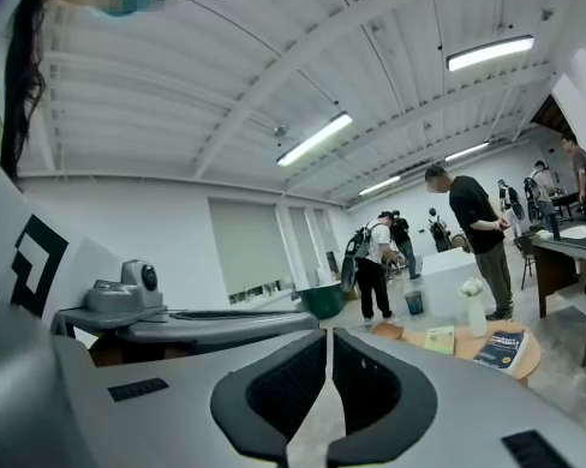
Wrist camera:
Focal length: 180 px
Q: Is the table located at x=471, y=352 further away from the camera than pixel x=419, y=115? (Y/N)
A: N
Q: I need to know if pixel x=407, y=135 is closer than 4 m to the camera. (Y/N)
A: Y
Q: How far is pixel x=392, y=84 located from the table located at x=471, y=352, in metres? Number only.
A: 2.706
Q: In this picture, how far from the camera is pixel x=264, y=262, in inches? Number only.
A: 133.2
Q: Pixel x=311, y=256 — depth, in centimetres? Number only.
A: 437.1
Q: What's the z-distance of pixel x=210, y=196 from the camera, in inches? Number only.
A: 112.3
